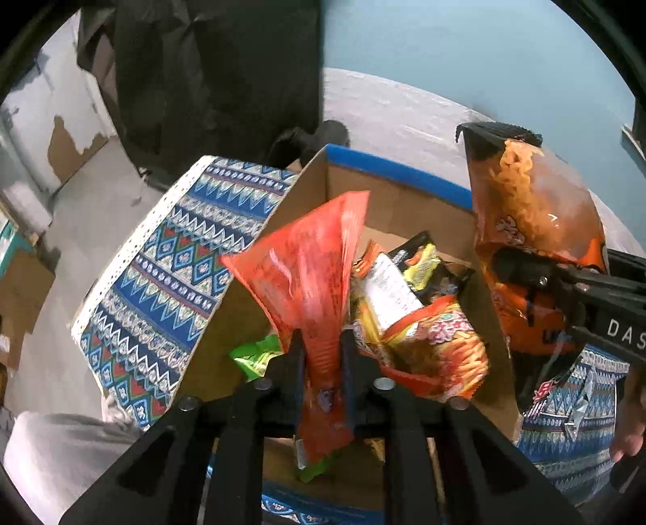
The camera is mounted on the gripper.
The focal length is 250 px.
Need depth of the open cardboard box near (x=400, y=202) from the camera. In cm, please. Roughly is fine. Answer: Roughly 27 centimeters from the viewpoint.
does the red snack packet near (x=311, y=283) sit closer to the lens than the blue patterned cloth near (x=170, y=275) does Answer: yep
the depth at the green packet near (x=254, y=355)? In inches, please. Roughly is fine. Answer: Around 7 inches.
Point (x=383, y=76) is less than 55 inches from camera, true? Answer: yep
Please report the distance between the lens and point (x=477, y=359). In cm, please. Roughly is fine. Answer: Maybe 14 centimeters.
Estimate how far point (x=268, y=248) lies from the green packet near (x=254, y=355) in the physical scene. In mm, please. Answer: Straight line: 93 millimeters.
